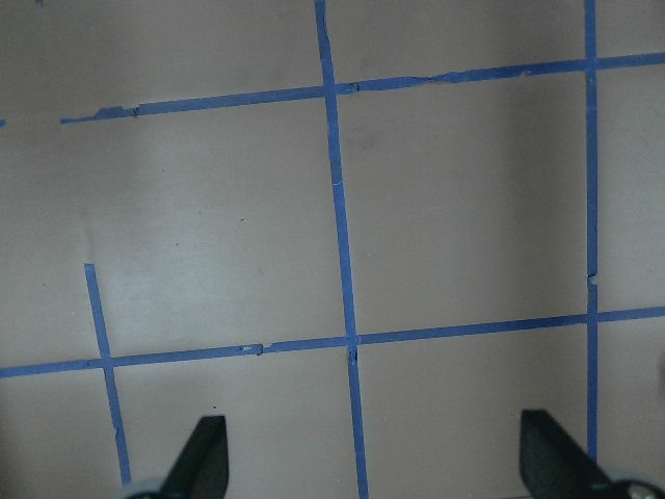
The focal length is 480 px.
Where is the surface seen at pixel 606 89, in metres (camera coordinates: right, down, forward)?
(0.251, -0.148, 0.443)

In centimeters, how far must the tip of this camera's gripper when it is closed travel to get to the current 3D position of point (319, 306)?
32.2

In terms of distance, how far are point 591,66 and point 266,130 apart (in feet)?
0.995

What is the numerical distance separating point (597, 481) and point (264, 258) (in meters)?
0.387

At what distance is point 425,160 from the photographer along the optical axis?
1.492 ft

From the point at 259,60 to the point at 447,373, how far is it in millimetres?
356

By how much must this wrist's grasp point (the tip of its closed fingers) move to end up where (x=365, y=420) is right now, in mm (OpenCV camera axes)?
(21, 120, 345)

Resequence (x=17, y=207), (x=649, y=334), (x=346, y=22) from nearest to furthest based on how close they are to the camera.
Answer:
(x=346, y=22), (x=17, y=207), (x=649, y=334)

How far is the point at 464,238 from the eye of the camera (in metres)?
0.470

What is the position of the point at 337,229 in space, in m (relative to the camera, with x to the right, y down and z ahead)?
(0.003, -0.021, 0.467)

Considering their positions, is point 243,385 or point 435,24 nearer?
point 435,24

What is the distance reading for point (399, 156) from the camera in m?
0.454

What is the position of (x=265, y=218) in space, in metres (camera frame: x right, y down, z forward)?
(-0.066, -0.031, 0.464)

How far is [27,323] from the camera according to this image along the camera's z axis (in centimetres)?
48.0

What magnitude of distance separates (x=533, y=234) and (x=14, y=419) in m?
0.561

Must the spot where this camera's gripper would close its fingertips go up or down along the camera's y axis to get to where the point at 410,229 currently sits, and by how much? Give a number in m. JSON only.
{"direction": "up", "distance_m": 0.079}

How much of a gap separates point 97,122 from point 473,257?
0.378 m

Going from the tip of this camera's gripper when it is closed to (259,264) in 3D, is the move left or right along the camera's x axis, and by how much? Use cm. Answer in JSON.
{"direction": "left", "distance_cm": 8.5}

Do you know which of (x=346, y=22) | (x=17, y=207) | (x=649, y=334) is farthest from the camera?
(x=649, y=334)

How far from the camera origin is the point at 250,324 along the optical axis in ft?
1.587

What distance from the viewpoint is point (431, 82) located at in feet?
1.446

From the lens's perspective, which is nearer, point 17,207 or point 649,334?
point 17,207

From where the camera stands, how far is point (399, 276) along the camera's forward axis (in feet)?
1.563

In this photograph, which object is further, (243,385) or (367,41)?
(243,385)

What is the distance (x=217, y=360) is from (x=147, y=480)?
159 millimetres

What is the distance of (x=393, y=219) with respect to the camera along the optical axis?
1.527 feet

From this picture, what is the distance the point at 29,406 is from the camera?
0.496 m
